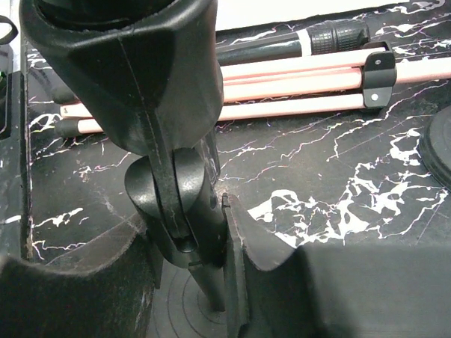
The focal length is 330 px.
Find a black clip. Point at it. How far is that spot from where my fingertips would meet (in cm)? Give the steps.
Where the fingertips would meet: pixel (192, 200), depth ≈ 14.9 cm
Black clip: pixel (380, 68), depth ≈ 28.7 cm
Forward = object depth − fingertip depth = 28.7 − 14.9 = 13.8 cm
Right of the fingertips ≈ 16.0 cm
Down from the fingertips ≈ -10.1 cm
Total distance = √(forward² + right² + down²) = √(13.8² + 16.0² + (-10.1)²) = 23.4 cm
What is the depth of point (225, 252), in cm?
11.7
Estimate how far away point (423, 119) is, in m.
0.296
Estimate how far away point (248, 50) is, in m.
0.337
